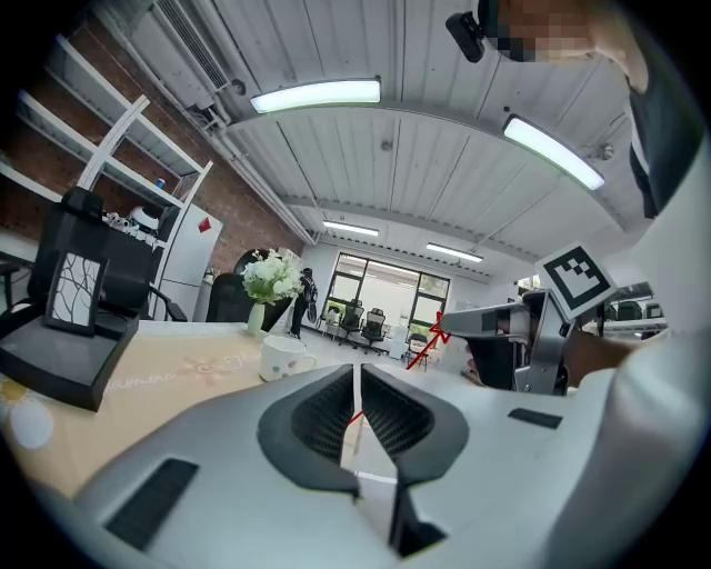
| camera range to the cup @ [283, 356] (m) | 0.3 |
| estimated depth of the surface at [339, 341] (m) | 4.1 |
| est. distance the surface at [339, 341] to the cup @ [283, 356] (m) | 4.0 |
| depth order the surface at [399, 133] vs the surface at [424, 342] - farther | surface at [424, 342] |
| the surface at [249, 182] vs the surface at [493, 257] closest | surface at [249, 182] |
| the surface at [442, 222] z distance from camera (m) | 2.8 |
| depth of the surface at [472, 168] (m) | 1.5 |
